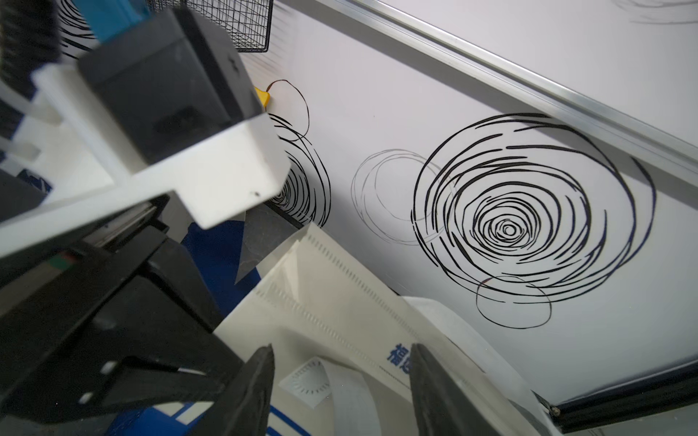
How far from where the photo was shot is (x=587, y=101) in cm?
27.3

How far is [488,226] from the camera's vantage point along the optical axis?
427 mm

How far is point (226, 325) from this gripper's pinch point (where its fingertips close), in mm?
57

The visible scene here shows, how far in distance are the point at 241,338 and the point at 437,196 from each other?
0.41 metres

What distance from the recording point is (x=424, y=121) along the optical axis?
403 mm

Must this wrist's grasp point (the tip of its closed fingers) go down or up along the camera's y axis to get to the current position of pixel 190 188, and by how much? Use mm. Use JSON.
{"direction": "up", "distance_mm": 58}

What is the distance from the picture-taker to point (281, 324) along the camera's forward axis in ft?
0.37

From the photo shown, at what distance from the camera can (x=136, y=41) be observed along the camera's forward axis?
53mm

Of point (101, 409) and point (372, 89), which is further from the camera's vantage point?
point (372, 89)

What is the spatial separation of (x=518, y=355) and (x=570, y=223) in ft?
0.94

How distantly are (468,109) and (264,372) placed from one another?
408 millimetres

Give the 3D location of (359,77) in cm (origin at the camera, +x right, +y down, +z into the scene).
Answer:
(3.1, -22.6, 42.3)

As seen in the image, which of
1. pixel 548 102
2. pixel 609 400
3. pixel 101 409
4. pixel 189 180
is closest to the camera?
pixel 189 180

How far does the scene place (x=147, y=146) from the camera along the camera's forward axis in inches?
2.42

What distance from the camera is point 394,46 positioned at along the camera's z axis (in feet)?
1.23

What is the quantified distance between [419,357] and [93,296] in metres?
0.11

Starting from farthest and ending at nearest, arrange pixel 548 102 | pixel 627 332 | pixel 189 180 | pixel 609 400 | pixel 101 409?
pixel 609 400 → pixel 627 332 → pixel 548 102 → pixel 101 409 → pixel 189 180

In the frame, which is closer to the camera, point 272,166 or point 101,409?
point 272,166

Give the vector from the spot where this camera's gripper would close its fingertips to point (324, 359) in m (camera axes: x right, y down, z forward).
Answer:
(-0.009, 0.017, 0.029)

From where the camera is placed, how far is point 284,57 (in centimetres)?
47.4

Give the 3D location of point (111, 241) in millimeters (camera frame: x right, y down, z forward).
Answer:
(-93, 9, 97)

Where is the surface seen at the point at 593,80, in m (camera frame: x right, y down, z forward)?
(0.295, -0.149, 0.285)

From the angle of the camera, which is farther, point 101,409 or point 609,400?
point 609,400

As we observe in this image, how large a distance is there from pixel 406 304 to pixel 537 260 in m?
0.41

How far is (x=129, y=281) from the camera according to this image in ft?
0.31

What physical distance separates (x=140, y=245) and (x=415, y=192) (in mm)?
430

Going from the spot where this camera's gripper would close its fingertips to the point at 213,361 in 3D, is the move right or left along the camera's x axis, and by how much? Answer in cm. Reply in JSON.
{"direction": "left", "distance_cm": 5.8}
